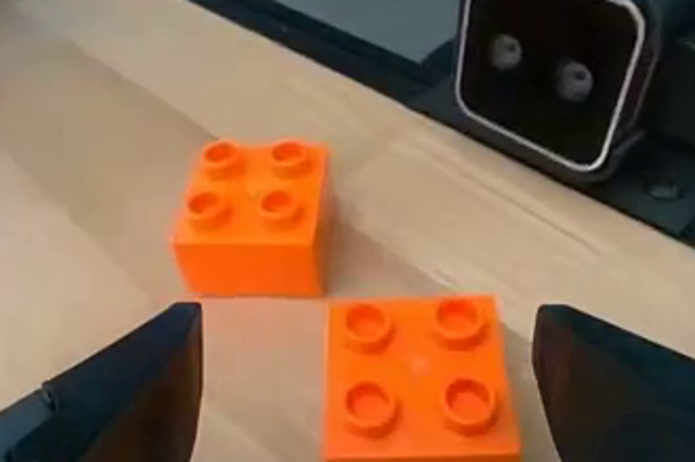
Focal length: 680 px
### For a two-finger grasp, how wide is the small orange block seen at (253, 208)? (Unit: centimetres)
3.2 centimetres

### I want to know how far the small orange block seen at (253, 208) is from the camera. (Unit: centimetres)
15.2 centimetres

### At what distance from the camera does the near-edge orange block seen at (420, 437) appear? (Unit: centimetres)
11.1 centimetres

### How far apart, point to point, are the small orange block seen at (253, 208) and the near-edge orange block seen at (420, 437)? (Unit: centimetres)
6.4 centimetres

